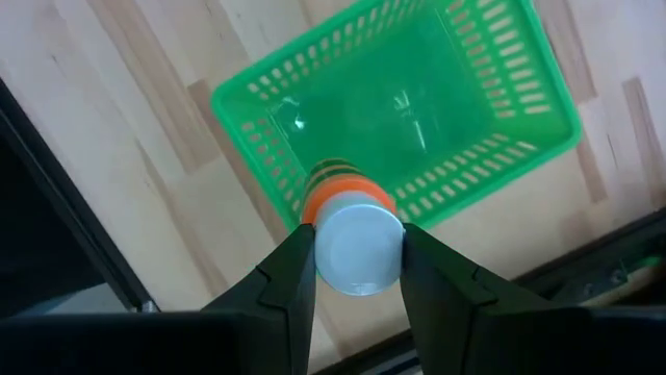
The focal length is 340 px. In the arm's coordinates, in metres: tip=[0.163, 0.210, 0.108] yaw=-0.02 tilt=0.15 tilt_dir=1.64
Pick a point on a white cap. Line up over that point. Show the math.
White cap: pixel (359, 232)
Spot straight below the gripper: (362, 244)
Offset right in the image ≈ -0.002 m
Offset up in the image ≈ 0.009 m
Image right, in the arm's axes = (cos(yaw), sin(yaw)) = (cos(-0.02), sin(-0.02)) = (1.000, -0.020)
Image up, in the arm's axes = (-sin(yaw), cos(yaw)) = (0.020, 1.000)
Move = offset right × image right + offset up × image up = -0.002 × (1.000, -0.020) + 0.009 × (0.020, 1.000) = (-0.002, 0.009) m
Target = tip + move = (0.163, 0.210) + (-0.002, 0.009) = (0.161, 0.219) m
Length of the move = √((-0.002)² + 0.009²) = 0.009 m
Lined up to begin with (within 0.02 m)? 0.009 < 0.02, so yes
